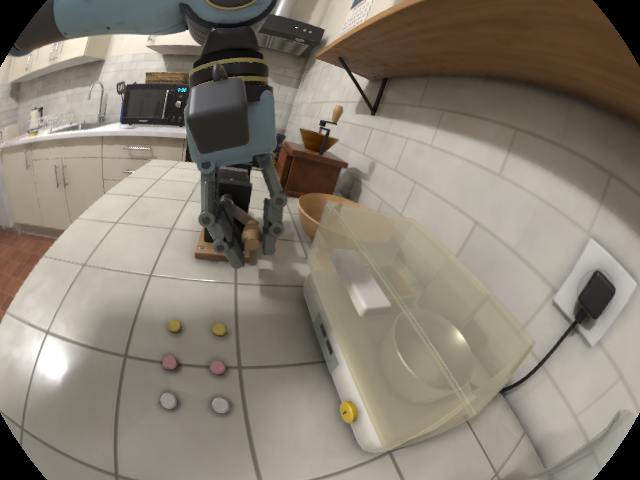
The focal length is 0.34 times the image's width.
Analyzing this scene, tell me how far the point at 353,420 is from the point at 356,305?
0.304 feet

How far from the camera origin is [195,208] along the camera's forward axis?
33.1 centimetres

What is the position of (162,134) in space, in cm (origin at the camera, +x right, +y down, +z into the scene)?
(-86.1, -57.7, 88.3)

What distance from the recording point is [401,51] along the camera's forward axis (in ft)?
0.891

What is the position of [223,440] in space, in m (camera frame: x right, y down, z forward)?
(-0.065, 0.134, 0.093)

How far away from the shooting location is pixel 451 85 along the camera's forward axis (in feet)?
0.916

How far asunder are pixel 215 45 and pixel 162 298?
0.717 feet

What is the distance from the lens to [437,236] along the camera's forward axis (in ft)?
1.064

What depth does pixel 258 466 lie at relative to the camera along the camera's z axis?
8.4 cm

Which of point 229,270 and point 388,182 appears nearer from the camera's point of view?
point 229,270

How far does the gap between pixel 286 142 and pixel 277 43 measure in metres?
1.242

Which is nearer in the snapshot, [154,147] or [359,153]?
[359,153]

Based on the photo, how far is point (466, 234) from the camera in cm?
27.2

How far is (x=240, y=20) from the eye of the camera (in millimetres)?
85

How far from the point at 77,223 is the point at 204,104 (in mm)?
351

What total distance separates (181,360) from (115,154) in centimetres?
146.7

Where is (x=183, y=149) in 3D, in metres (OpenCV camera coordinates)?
(-0.778, -0.516, 1.007)

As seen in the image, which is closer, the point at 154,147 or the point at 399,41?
the point at 399,41

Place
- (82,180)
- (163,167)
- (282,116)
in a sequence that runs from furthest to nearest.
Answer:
(282,116) → (82,180) → (163,167)

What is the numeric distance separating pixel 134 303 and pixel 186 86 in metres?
1.399

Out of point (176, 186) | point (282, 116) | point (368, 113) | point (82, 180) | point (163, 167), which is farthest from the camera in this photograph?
point (282, 116)

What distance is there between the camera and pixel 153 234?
0.241 meters

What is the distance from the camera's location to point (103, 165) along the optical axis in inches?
32.80
